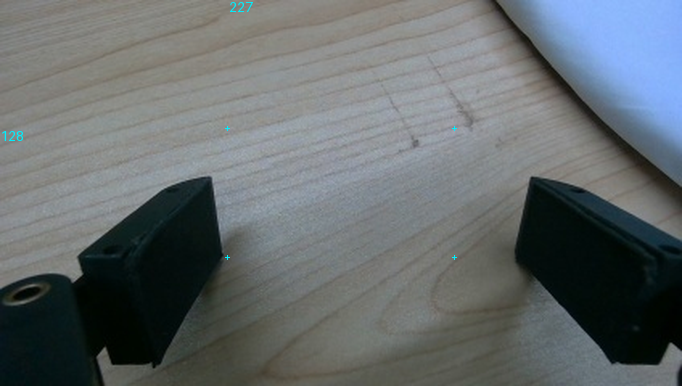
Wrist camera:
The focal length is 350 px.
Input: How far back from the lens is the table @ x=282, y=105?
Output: 122 mm
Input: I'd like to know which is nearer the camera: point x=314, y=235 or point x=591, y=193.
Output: point x=591, y=193
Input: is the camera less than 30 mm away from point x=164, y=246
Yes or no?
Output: no
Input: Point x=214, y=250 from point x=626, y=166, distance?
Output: 129 mm
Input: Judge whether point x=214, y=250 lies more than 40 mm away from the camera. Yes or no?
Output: yes
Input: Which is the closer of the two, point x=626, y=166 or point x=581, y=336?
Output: point x=581, y=336
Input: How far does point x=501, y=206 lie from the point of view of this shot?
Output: 106 mm
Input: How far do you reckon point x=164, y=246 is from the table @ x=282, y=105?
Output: 69 mm
